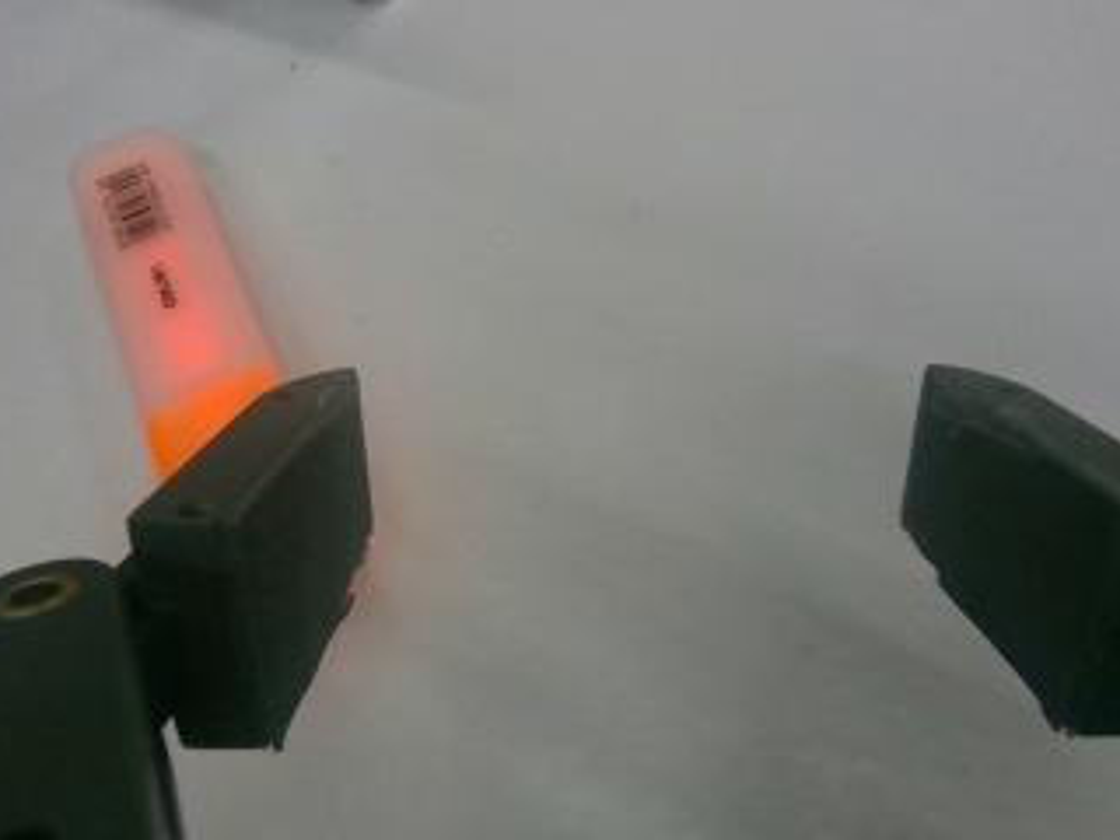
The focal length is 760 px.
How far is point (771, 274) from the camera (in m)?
0.153
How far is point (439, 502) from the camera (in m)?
0.134
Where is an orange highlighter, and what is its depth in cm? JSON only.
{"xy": [194, 351], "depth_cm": 13.5}
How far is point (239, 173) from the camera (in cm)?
17.8
